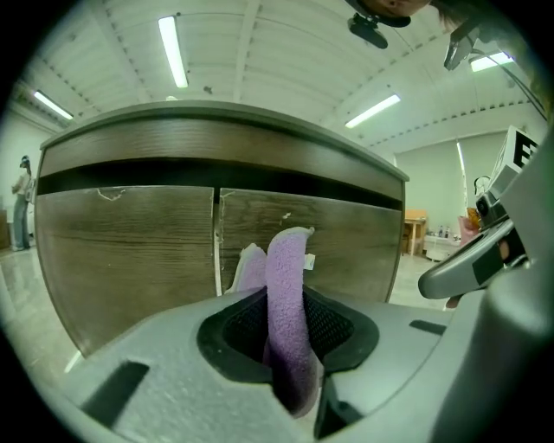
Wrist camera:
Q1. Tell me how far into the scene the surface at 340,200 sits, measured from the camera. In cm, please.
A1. 18.3 cm

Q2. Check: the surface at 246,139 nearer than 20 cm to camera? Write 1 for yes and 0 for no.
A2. 1

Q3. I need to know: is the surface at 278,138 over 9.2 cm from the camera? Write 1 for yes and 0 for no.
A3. 1

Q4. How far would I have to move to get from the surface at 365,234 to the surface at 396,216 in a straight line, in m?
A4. 0.122 m

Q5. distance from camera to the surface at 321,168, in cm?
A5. 15.6 cm

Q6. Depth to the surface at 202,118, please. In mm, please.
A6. 104 mm

